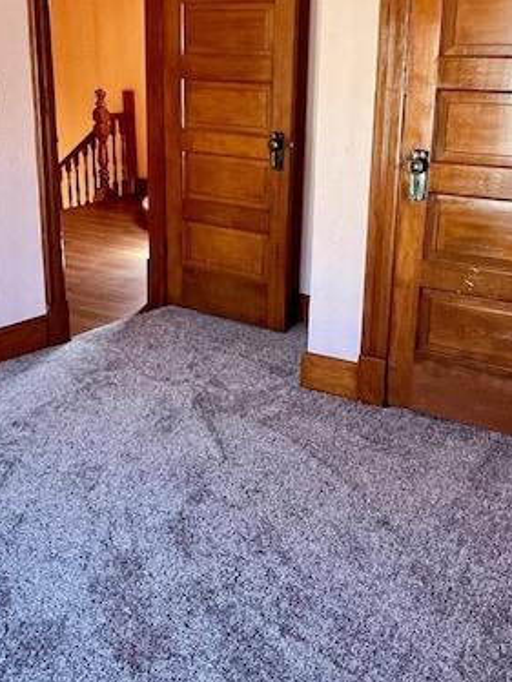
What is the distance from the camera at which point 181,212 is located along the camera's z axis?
432 centimetres

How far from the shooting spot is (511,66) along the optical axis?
2675 millimetres

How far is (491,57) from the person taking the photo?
2.70 metres

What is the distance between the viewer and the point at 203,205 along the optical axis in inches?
166

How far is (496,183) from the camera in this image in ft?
9.23

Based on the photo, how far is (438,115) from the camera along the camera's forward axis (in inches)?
113

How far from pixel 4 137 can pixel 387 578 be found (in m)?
2.51

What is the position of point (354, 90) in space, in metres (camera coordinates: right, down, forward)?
(0.38, -0.98, 3.02)

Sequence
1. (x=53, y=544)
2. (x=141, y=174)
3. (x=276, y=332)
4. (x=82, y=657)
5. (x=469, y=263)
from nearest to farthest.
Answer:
1. (x=82, y=657)
2. (x=53, y=544)
3. (x=469, y=263)
4. (x=276, y=332)
5. (x=141, y=174)

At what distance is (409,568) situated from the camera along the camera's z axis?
222cm

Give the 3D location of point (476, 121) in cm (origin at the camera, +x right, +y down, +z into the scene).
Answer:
(79, -80, 279)

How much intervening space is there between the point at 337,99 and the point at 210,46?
1154mm

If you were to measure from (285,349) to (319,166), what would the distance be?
1.04 metres

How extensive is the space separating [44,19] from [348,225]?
66.1 inches

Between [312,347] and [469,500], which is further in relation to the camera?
[312,347]

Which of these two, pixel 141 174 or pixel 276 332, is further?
pixel 141 174

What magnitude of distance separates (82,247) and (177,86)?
7.02 feet

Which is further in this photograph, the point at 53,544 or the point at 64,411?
the point at 64,411

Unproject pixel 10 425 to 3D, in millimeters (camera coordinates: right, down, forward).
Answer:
(-954, 324, 3028)

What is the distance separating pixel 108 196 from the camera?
7732mm

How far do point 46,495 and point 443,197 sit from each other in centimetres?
178

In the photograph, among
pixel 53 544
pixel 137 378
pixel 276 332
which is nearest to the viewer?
pixel 53 544

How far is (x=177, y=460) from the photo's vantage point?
9.18 ft
